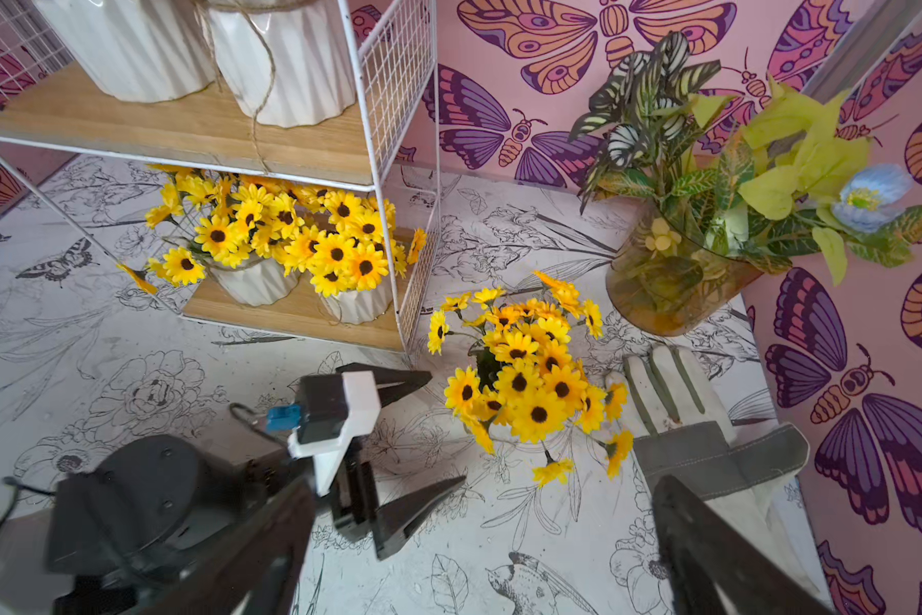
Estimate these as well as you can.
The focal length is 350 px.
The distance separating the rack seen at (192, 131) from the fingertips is 31cm.
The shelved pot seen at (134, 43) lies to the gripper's left.
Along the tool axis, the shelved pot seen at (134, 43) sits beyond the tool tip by 22cm.
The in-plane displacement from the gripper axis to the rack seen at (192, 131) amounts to 21cm to the left and 8cm up.
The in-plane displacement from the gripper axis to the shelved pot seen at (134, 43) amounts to 24cm to the left and 13cm up.
